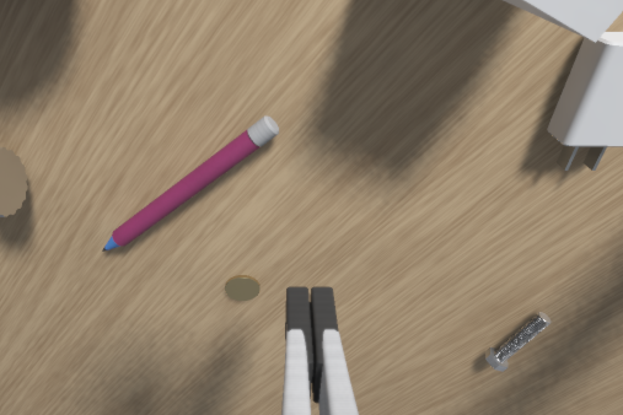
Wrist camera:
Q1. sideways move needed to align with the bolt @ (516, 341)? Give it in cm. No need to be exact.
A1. The lateral move that lines the hand up with the bolt @ (516, 341) is 14 centimeters right.

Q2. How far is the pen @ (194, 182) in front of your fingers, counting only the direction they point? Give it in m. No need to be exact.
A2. To be level with the pen @ (194, 182), the gripper must still advance 0.06 meters.

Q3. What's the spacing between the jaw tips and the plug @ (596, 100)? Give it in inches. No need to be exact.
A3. The Euclidean distance from the gripper fingertips to the plug @ (596, 100) is 5 inches.

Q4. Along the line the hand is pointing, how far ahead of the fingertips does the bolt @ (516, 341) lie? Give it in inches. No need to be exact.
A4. The forward offset of the bolt @ (516, 341) from the gripper's fingertips along the gripper's axis is 3 inches.

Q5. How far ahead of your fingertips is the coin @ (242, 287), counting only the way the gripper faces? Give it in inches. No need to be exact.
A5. The gripper's remaining advance to be level with the coin @ (242, 287) is 3 inches.

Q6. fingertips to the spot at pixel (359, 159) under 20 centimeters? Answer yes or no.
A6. Yes.

